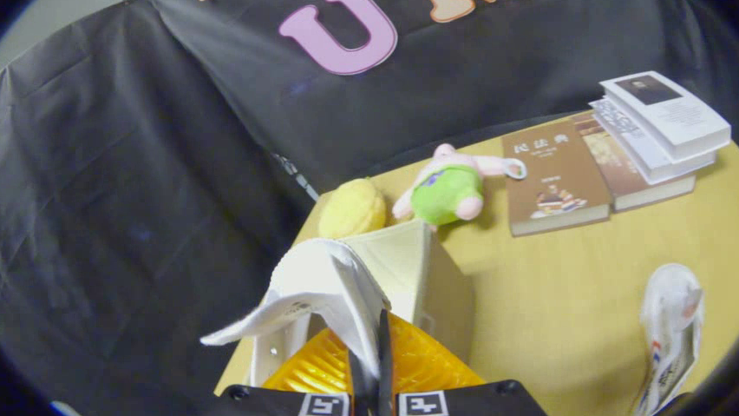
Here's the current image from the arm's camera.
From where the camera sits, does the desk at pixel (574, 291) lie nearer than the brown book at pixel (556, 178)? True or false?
true
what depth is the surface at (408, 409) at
About 58 millimeters from the camera.
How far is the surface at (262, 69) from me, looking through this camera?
Its depth is about 793 millimeters.
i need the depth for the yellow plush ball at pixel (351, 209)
About 619 millimeters.
